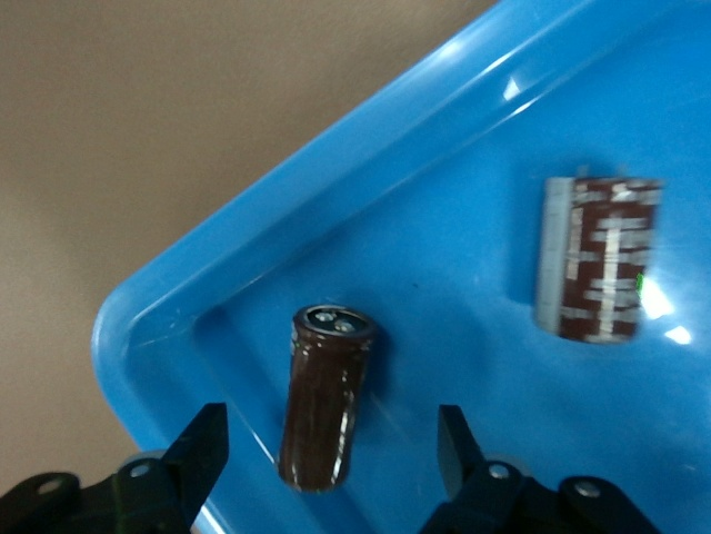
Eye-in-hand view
Query: With the camera turned upside down around its lens axis, which side of the electrolytic capacitor @ (598, 219) would the dark brown capacitor @ (331, 336) be on, right or left?
Result: right
Query: In a left-right flipped copy of this image, is the electrolytic capacitor @ (598, 219) to the right or left of the gripper?
Result: left
Query: Which is nearer to bumping into the top border of the picture: the electrolytic capacitor @ (598, 219) or the dark brown capacitor @ (331, 336)?
Result: the electrolytic capacitor
